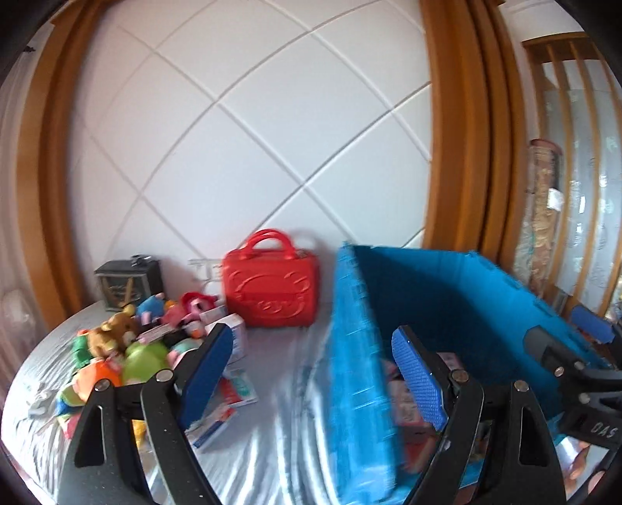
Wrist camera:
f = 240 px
> the red case, width
0.288 m or so.
> Which is nearer to the camera, would you say: the red case or the striped tabletop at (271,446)?
Pretty sure it's the striped tabletop.
